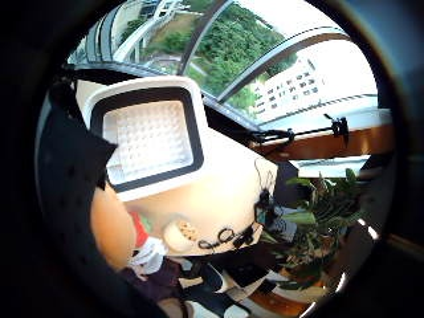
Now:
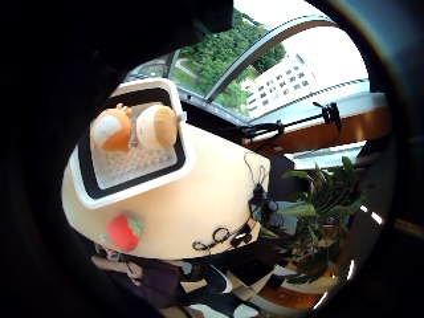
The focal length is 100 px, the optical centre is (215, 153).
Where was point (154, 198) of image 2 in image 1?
[165, 196]
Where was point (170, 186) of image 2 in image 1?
[184, 185]
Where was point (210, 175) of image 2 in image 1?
[221, 177]
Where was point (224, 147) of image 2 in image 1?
[236, 151]
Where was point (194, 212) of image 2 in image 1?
[203, 212]
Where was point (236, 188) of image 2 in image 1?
[244, 191]
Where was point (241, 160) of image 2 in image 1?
[252, 165]
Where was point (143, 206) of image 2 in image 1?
[155, 204]
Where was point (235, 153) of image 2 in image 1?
[246, 156]
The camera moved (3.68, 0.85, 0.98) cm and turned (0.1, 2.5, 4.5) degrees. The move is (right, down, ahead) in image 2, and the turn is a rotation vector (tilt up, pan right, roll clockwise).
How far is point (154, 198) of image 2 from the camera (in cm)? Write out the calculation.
Same point in image 1: (165, 196)
Lens distortion: too large to triangulate
Depth: about 29.0 cm
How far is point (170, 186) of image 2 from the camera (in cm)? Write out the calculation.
Same point in image 1: (184, 185)
Lens distortion: small
Corrected for the turn = (184, 185) rotated by (-0.1, -2.5, -4.5) degrees = (182, 188)
Shift in x = 182 - 170 = 12 px
Pixels from centre = 182 - 215 = -33 px
Depth = (focal length * move right - pixels from centre * move ahead) / shift = (100 * 3.68 - (-33) * 0.98) / 12 = (368 - (-32.34)) / 12 = 400.34 / 12 = 33.4 cm
